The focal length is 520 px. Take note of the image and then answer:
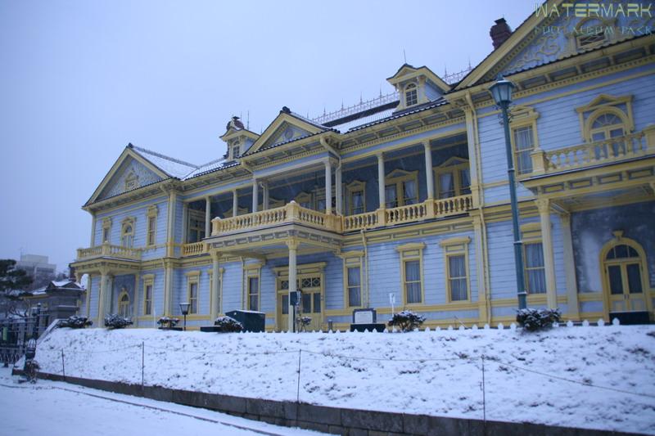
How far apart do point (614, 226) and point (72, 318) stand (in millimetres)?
24203

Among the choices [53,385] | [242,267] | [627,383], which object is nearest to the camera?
[627,383]

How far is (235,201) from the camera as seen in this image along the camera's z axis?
28.2 m

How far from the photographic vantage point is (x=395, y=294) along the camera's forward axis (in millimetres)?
21344

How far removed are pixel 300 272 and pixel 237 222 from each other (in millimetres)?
3882

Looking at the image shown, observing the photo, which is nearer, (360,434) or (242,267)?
(360,434)

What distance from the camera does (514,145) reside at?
61.9 feet

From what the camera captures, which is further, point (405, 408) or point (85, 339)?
point (85, 339)

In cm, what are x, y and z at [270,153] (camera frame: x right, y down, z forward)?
(-276, -313, 2506)

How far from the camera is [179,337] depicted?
18219 millimetres

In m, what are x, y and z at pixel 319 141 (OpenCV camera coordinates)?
(-0.36, -3.49, 23.67)

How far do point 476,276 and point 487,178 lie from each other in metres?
3.68

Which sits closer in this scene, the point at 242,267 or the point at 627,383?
the point at 627,383

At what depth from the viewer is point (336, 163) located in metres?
24.1

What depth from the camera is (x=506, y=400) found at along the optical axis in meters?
9.03

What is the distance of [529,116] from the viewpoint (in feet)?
60.9

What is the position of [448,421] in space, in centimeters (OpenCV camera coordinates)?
(214, 361, 915)

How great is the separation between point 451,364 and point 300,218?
474 inches

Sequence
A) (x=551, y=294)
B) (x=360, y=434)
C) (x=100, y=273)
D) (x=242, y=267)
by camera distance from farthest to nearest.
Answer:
(x=100, y=273), (x=242, y=267), (x=551, y=294), (x=360, y=434)

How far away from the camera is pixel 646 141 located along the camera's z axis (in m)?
13.8

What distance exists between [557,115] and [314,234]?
10347 millimetres

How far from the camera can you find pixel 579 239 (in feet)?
55.9

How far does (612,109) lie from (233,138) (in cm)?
2086
